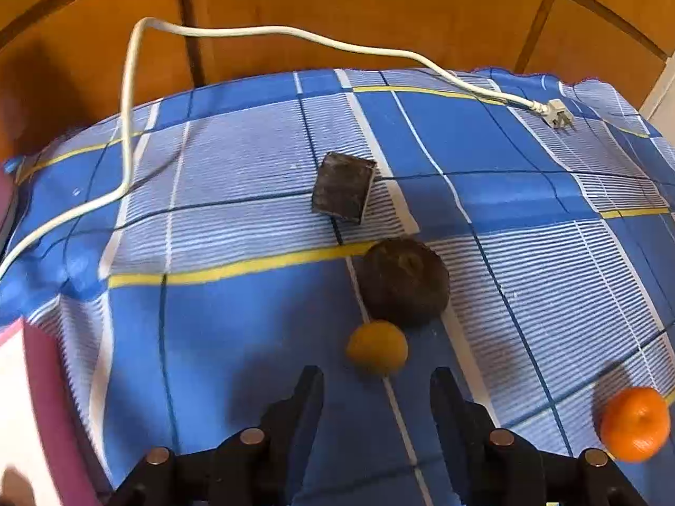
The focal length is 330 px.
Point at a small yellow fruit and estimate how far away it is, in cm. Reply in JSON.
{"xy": [377, 346], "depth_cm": 12.6}
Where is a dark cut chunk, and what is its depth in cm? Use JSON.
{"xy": [344, 187], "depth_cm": 15.2}
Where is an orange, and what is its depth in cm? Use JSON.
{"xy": [634, 423], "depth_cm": 11.1}
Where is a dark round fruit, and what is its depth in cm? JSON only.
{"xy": [406, 280], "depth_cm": 14.0}
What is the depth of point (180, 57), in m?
0.21
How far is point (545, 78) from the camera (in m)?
0.34
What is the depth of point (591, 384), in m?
0.15
